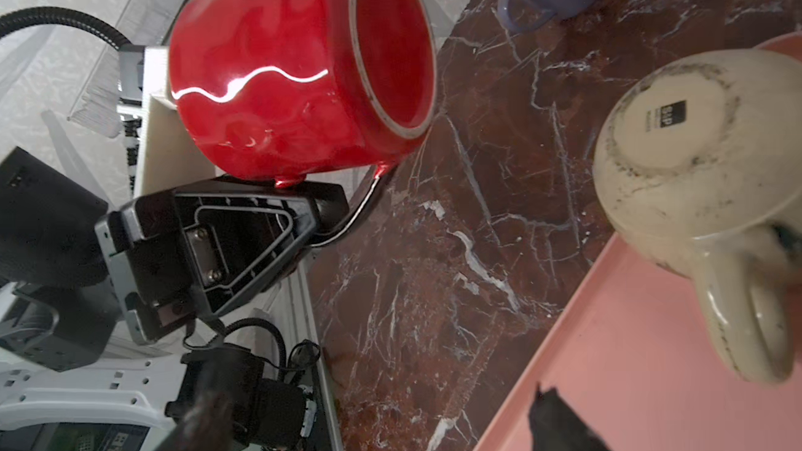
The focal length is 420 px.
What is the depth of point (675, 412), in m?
0.211
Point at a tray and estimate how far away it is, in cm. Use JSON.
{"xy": [707, 434], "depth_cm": 19.7}
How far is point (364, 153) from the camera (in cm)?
15.0
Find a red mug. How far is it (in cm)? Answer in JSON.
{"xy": [302, 55], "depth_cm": 13.7}
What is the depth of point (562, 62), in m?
0.400
